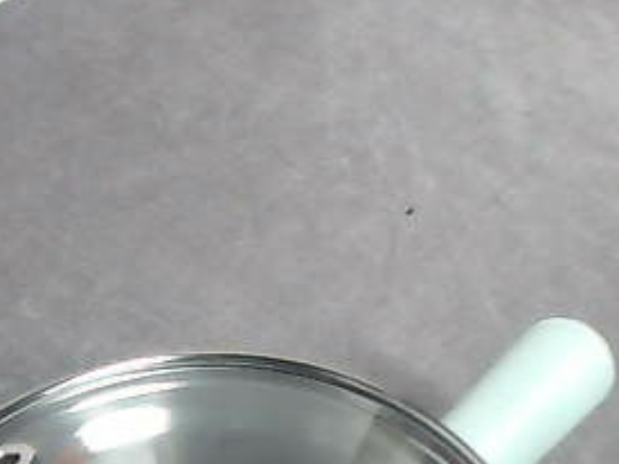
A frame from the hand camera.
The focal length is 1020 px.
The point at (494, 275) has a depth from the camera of 495 millimetres.
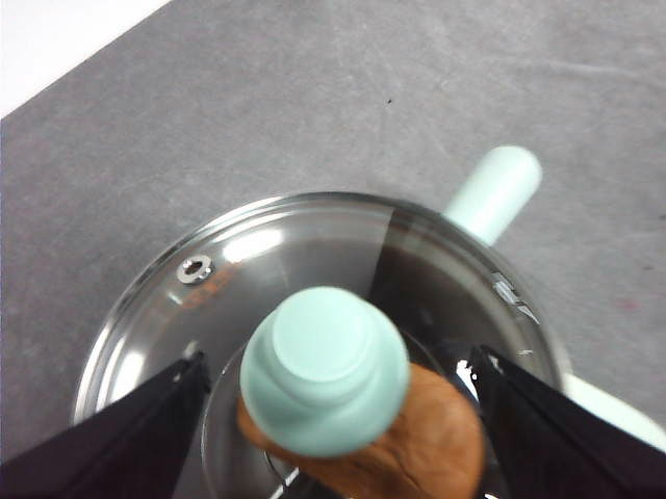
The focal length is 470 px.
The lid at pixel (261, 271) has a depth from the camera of 187 millimetres.
